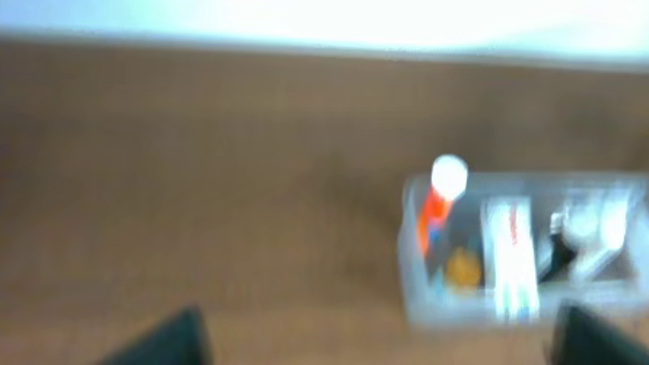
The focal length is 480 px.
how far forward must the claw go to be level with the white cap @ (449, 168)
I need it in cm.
33.7 cm.
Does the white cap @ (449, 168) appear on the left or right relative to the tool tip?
Right.
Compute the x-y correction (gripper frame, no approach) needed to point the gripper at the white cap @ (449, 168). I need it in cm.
6.2 cm to the right / 13.6 cm down.
